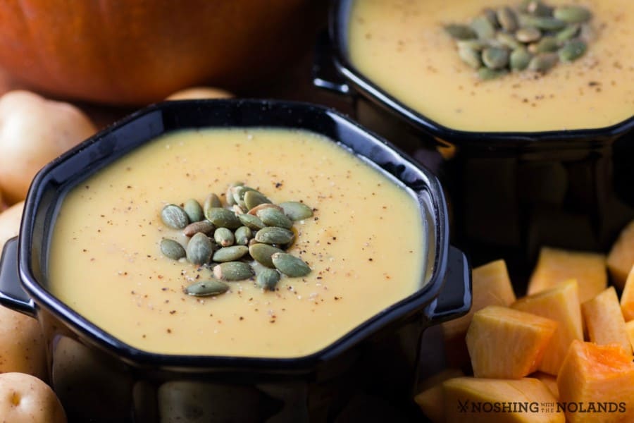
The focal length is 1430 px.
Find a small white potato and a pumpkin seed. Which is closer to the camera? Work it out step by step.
Small white potato: at (199, 94), depth ≈ 51.7 cm
Pumpkin seed: at (207, 288), depth ≈ 38.7 cm
Compare the depths: 38.7 < 51.7
Answer: pumpkin seed
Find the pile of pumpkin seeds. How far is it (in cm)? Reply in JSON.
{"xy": [237, 239], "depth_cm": 40.9}
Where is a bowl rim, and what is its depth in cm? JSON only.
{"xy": [225, 363], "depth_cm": 35.5}
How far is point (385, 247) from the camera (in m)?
0.409
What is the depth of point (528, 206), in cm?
46.9
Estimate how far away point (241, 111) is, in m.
0.458
